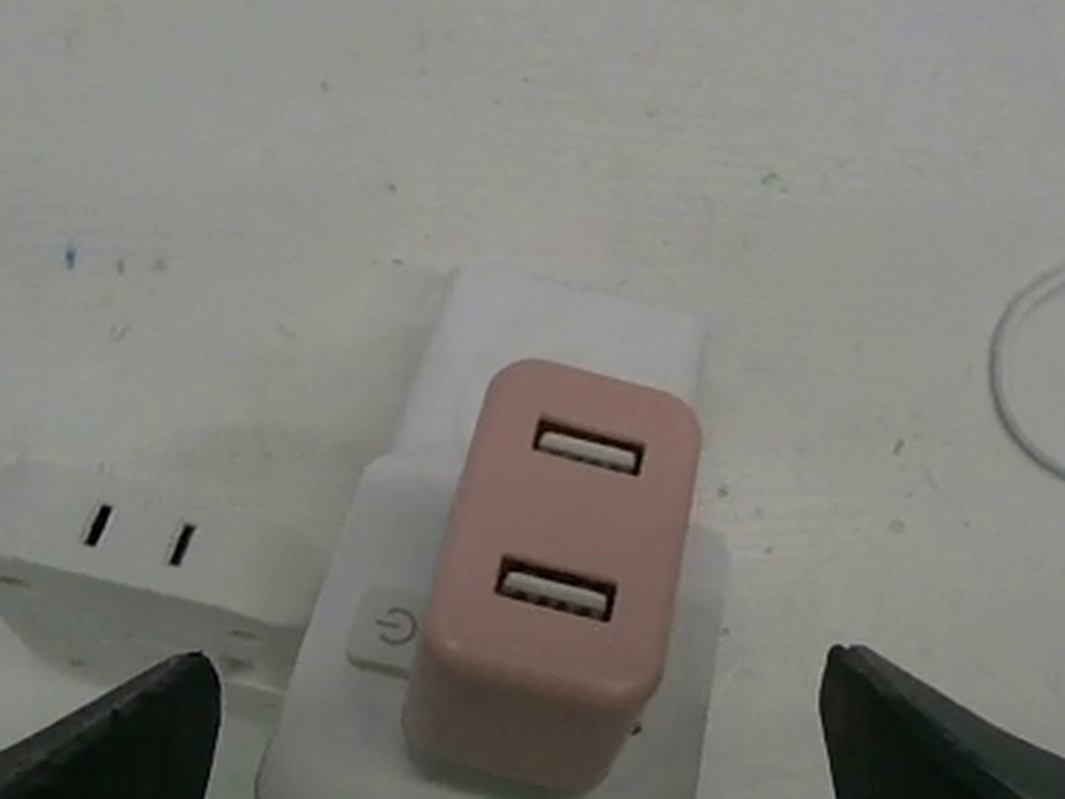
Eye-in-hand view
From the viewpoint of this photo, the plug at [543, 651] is 0.119 m away.
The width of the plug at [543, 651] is 0.027 m.
